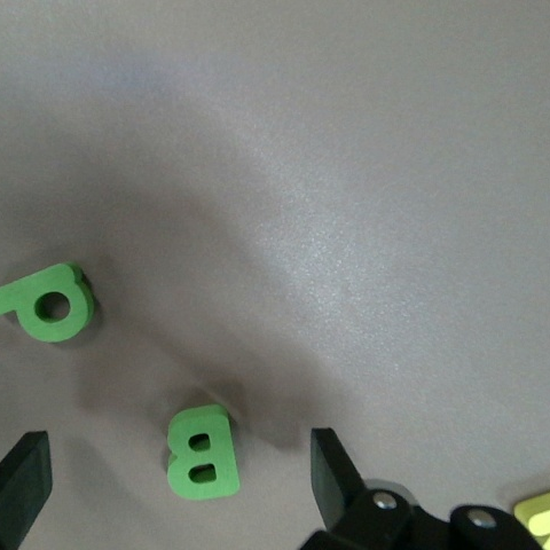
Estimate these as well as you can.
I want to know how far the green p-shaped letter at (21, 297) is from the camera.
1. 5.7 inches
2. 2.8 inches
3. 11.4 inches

1

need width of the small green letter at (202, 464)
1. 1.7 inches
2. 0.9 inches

2

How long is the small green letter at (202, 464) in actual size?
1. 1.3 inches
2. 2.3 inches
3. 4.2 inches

1

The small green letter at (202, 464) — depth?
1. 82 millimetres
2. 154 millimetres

2

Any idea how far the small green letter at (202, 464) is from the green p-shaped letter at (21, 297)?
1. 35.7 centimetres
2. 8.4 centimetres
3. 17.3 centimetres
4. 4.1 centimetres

2

